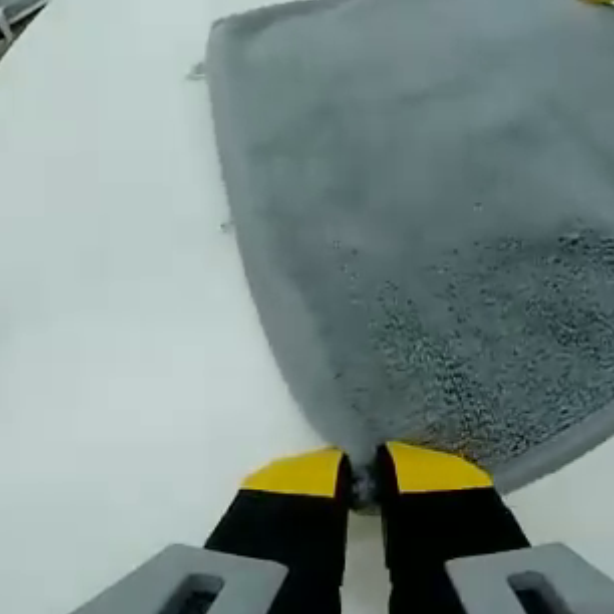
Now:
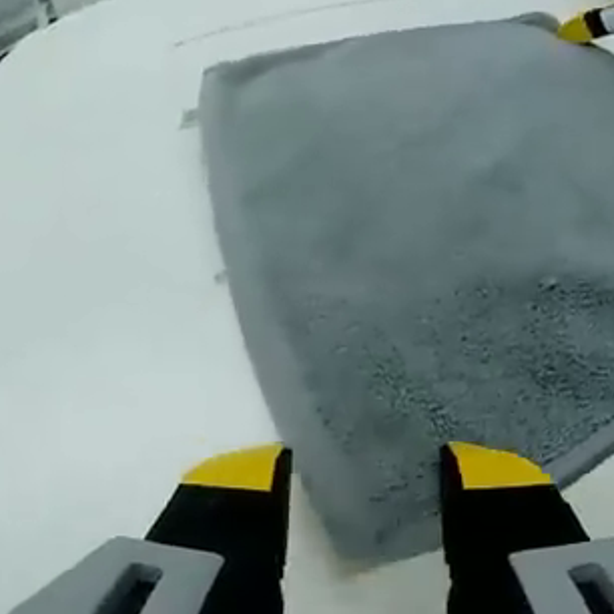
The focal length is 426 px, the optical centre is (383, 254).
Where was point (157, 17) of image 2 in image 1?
out of view
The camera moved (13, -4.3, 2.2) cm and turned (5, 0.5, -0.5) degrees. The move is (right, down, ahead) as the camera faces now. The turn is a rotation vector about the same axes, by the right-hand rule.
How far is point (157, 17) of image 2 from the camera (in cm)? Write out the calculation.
Same point in image 1: out of view, so can't triangulate
Depth ≈ 49.9 cm
